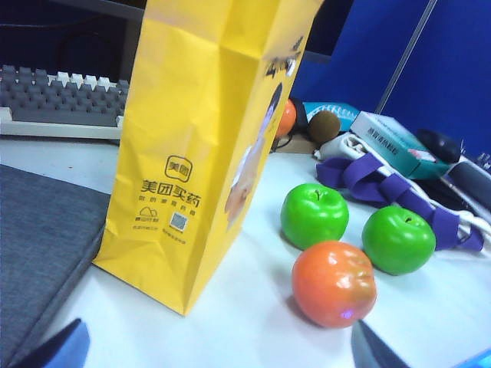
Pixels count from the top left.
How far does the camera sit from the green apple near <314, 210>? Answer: From the lens, the green apple near <314, 210> is about 38.8 centimetres away.
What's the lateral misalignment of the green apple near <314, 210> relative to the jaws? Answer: Seen from the wrist camera, the green apple near <314, 210> is offset from the fingertips by 7.7 centimetres right.
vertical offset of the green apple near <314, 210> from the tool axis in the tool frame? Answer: In the tool frame, the vertical correction needed to align with the green apple near <314, 210> is 13.3 centimetres down.
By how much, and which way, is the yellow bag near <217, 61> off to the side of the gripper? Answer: Lining my fingers up with the yellow bag takes a sideways move of 1.4 centimetres left.
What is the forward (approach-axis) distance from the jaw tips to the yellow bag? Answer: Only counting the approach direction, the yellow bag is forward of the fingertip plane by 16.2 centimetres.
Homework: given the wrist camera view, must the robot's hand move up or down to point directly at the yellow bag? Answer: From the wrist cam's viewpoint, getting the tool on the yellow bag means going up.
